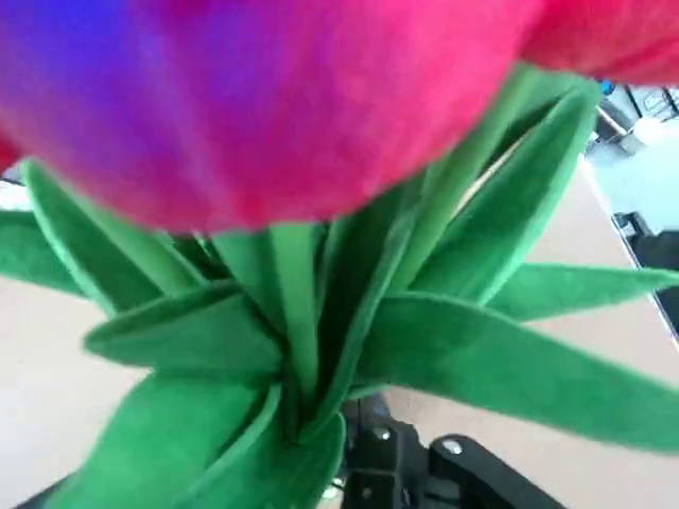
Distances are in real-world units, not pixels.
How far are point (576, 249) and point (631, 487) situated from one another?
331 millimetres

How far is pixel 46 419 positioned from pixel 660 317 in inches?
34.50

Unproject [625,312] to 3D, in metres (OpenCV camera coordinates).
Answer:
(0.408, 0.077, 0.587)

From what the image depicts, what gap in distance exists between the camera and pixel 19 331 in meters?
0.57

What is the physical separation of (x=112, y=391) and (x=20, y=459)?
147mm

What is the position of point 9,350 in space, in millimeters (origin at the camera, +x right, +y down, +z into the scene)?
(-469, 129, 572)

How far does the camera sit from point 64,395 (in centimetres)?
56.5

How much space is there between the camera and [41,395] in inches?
22.22

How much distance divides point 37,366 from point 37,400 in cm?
4.6

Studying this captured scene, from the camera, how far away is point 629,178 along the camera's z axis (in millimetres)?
1370

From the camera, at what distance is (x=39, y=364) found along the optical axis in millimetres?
570

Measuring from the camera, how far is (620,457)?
1.832ft

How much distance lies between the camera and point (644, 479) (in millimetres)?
555

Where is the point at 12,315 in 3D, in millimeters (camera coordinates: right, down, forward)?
(-469, 80, 577)

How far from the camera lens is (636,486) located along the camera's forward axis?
0.55 m

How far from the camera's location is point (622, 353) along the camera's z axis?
0.58m
